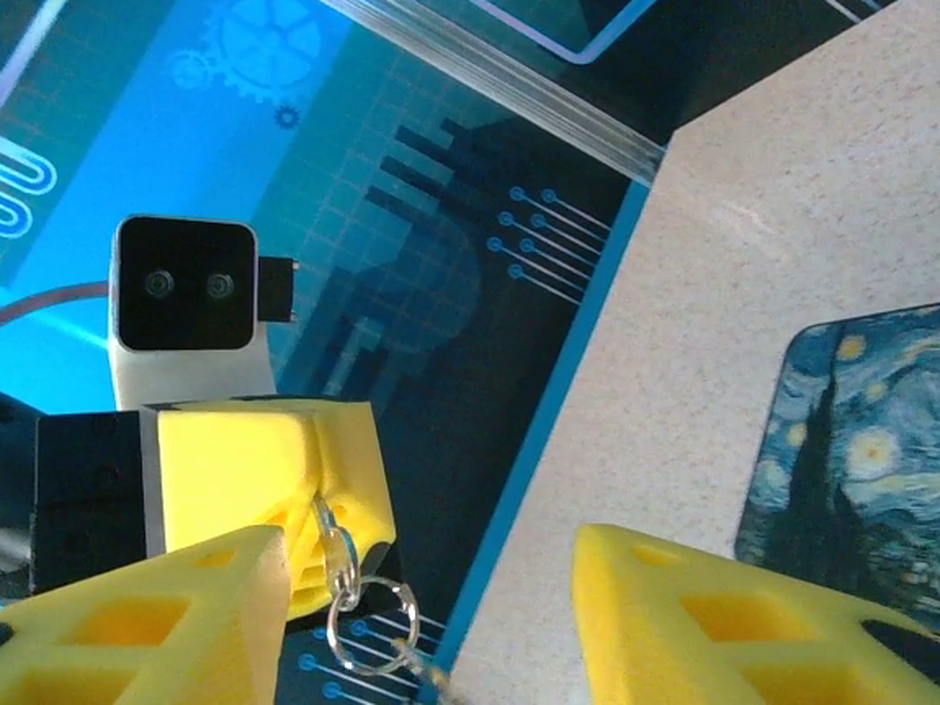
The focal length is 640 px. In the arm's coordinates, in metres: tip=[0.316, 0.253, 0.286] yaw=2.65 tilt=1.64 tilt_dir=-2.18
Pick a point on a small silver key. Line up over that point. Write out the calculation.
Small silver key: at (331, 538)
Where the gripper would land: right of the picture
Error right in the picture ≈ -0.026 m
Error up in the picture ≈ 0.029 m
Picture right, in the arm's axes = (cos(yaw), sin(yaw)) = (cos(2.65), sin(2.65)) = (-0.882, 0.472)
Picture up, in the arm's axes = (-sin(yaw), cos(yaw)) = (-0.472, -0.882)
Move = error right × picture right + error up × picture up = -0.026 × (-0.882, 0.472) + 0.029 × (-0.472, -0.882) = (0.009, -0.038) m
Target = tip + move = (0.316, 0.253) + (0.009, -0.038) = (0.325, 0.215) m
Distance to move = √(0.009² + (-0.038)²) = 0.039 m
Lined up to begin with (within 0.02 m)? 0.039 ≥ 0.02, so no
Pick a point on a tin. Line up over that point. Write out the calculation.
Tin: at (859, 429)
Where the gripper would land: right of the picture
Error right in the picture ≈ 0.031 m (as if seen from straight overhead; perspective puts the point's pixel left of the landing spot)
Error up in the picture ≈ 0.166 m
Picture right, in the arm's axes = (cos(yaw), sin(yaw)) = (cos(2.65), sin(2.65)) = (-0.882, 0.472)
Picture up, in the arm's axes = (-sin(yaw), cos(yaw)) = (-0.472, -0.882)
Move = error right × picture right + error up × picture up = 0.031 × (-0.882, 0.472) + 0.166 × (-0.472, -0.882) = (-0.106, -0.132) m
Target = tip + move = (0.316, 0.253) + (-0.106, -0.132) = (0.210, 0.121) m
Distance to move = √((-0.106)² + (-0.132)²) = 0.169 m
Lined up to begin with (within 0.02 m)? 0.169 ≥ 0.02, so no
